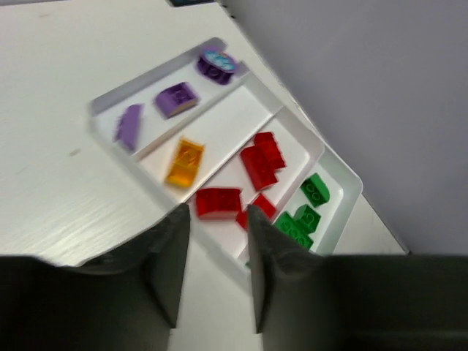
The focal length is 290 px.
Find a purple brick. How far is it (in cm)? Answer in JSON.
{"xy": [176, 99], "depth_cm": 40.6}
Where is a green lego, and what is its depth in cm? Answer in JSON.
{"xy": [306, 217], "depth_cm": 42.7}
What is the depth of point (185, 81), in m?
0.449
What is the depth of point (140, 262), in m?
0.073
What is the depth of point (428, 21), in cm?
40.6
